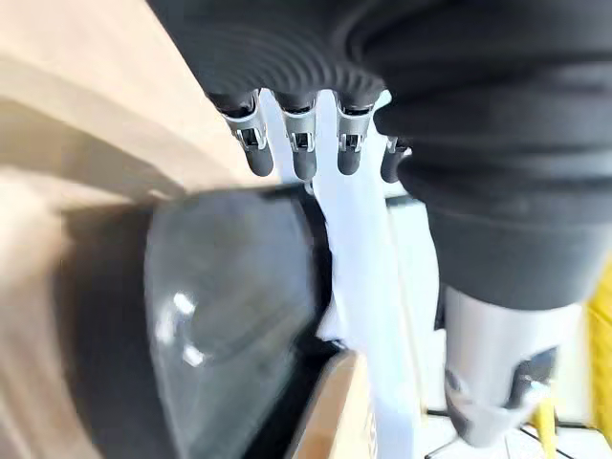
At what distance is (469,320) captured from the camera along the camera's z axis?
73mm

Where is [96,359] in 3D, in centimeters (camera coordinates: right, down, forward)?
(-10.3, 5.3, 14.1)

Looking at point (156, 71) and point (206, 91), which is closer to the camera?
point (206, 91)

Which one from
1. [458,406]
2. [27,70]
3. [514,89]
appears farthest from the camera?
[27,70]

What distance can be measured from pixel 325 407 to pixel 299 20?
0.213 meters

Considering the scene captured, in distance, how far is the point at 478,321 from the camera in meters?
0.071

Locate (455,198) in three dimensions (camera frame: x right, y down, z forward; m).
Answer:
(0.029, -0.010, 0.061)

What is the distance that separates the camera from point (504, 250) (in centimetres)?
6.2

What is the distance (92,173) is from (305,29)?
0.139 m

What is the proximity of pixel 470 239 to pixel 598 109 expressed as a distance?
0.029 meters

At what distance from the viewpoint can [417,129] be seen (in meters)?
0.061

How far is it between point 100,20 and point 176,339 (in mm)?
175

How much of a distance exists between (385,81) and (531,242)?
4.3 cm

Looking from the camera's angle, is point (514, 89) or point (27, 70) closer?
point (514, 89)

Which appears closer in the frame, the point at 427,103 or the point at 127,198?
the point at 427,103

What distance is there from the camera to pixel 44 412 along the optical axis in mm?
121

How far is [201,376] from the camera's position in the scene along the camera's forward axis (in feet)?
0.590

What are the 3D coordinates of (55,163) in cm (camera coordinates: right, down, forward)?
(-11.7, -3.8, 13.5)

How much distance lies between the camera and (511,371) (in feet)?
0.245

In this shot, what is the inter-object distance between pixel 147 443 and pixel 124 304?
0.233 feet

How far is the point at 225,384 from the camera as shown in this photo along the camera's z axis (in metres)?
0.195

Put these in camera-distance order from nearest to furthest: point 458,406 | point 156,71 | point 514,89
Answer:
point 514,89
point 458,406
point 156,71

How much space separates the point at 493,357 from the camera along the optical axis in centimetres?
7.3
